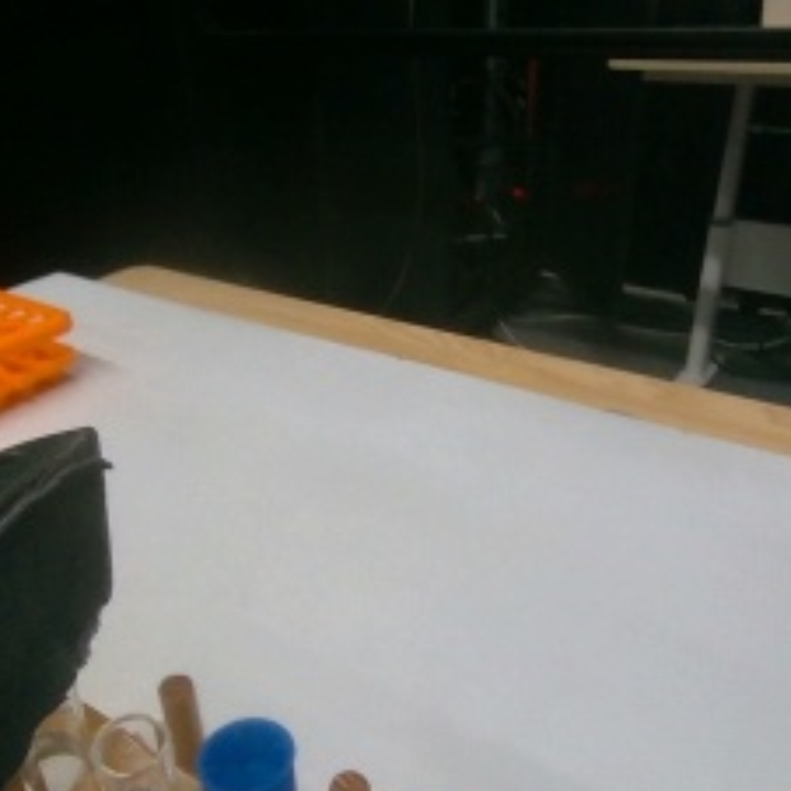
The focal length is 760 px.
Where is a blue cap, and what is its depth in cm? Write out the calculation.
Pixel: (246, 771)
Opposite edges: (201, 778), (295, 778)
Size in pixels = 295 - 201 = 94 px
True size ≈ 1.5 cm
Distance = focal length × true size / size in pixels = 760 × 1.5 / 94 = 12.1 cm
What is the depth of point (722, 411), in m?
0.503
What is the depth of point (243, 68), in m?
1.581
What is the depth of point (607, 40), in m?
1.048
